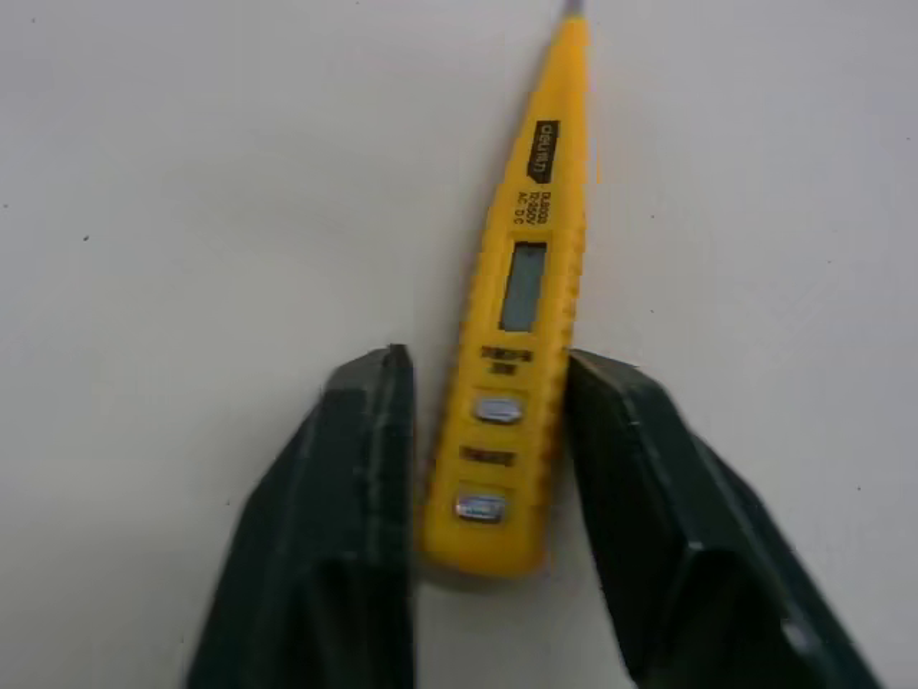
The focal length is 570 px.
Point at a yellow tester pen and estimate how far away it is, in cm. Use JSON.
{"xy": [489, 498], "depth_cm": 8.2}
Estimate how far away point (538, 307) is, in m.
0.092
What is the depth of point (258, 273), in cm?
10.9
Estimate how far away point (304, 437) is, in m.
0.067
